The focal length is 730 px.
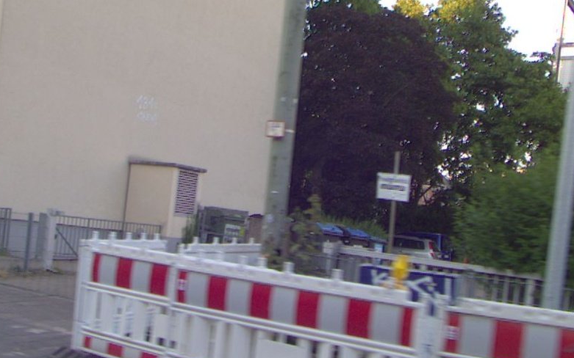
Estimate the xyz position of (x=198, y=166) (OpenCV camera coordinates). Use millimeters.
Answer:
(-2698, -360, 22020)

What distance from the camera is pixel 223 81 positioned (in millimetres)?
22829

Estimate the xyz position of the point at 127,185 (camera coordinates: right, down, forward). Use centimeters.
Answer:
(-433, 17, 1940)

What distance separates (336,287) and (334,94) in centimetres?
1700

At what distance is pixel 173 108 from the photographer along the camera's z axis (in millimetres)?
20878

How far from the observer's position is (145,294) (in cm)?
606

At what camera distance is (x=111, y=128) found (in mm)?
18821

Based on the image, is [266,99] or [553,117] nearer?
[266,99]

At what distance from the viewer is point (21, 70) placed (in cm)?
1635

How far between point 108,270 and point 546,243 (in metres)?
5.17

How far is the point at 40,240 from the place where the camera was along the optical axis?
606 inches

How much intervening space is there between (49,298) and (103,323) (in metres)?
4.06

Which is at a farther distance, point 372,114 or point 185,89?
point 372,114

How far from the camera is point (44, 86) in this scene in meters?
16.9

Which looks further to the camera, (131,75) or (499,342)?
(131,75)

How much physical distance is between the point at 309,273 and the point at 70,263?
8.63m

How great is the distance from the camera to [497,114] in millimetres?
37643

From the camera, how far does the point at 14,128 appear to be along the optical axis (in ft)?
53.4

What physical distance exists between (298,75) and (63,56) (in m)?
10.2

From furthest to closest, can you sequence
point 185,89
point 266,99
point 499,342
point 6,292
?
point 266,99 → point 185,89 → point 6,292 → point 499,342

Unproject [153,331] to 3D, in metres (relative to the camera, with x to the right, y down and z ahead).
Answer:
(-1.54, 1.70, 8.17)

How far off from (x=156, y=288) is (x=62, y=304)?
461cm

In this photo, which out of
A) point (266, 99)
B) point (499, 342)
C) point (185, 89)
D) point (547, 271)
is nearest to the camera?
point (499, 342)
